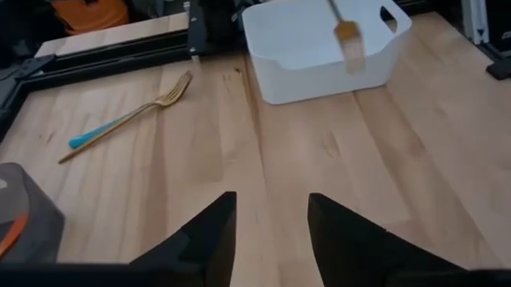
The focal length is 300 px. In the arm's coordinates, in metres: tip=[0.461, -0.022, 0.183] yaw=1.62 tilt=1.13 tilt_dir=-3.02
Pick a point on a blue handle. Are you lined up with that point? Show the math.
Blue handle: pixel (77, 141)
Where the gripper would land if it went straight down: below the image
Gap right in the image ≈ -0.288 m
Gap up in the image ≈ 0.252 m
Image right, in the arm's axes = (cos(yaw), sin(yaw)) = (cos(1.62), sin(1.62)) = (-0.049, 0.999)
Image up, in the arm's axes = (-sin(yaw), cos(yaw)) = (-0.999, -0.049)
Move = gap right × image right + gap up × image up = -0.288 × (-0.049, 0.999) + 0.252 × (-0.999, -0.049) = (-0.238, -0.300) m
Goal = tip + move = (0.461, -0.022) + (-0.238, -0.300) = (0.223, -0.322) m
Distance to move = √((-0.238)² + (-0.300)²) = 0.383 m
Lined up (within 0.02 m)? 0.383 ≥ 0.02, so no
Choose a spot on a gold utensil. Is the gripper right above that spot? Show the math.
Gold utensil: pixel (347, 31)
Where the gripper would land if it went straight down: below the image
Gap right in the image ≈ 0.116 m
Gap up in the image ≈ 0.391 m
Image right, in the arm's axes = (cos(yaw), sin(yaw)) = (cos(1.62), sin(1.62)) = (-0.049, 0.999)
Image up, in the arm's axes = (-sin(yaw), cos(yaw)) = (-0.999, -0.049)
Move = gap right × image right + gap up × image up = 0.116 × (-0.049, 0.999) + 0.391 × (-0.999, -0.049) = (-0.396, 0.097) m
Goal = tip + move = (0.461, -0.022) + (-0.396, 0.097) = (0.065, 0.075) m
Distance to move = √((-0.396)² + 0.097²) = 0.408 m
Lined up (within 0.02 m)? 0.408 ≥ 0.02, so no
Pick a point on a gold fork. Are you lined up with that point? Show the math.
Gold fork: pixel (166, 99)
Where the gripper would land if it went straight down: below the image
Gap right in the image ≈ -0.165 m
Gap up in the image ≈ 0.320 m
Image right, in the arm's axes = (cos(yaw), sin(yaw)) = (cos(1.62), sin(1.62)) = (-0.049, 0.999)
Image up, in the arm's axes = (-sin(yaw), cos(yaw)) = (-0.999, -0.049)
Move = gap right × image right + gap up × image up = -0.165 × (-0.049, 0.999) + 0.320 × (-0.999, -0.049) = (-0.312, -0.181) m
Goal = tip + move = (0.461, -0.022) + (-0.312, -0.181) = (0.149, -0.203) m
Distance to move = √((-0.312)² + (-0.181)²) = 0.361 m
Lined up (within 0.02 m)? 0.361 ≥ 0.02, so no
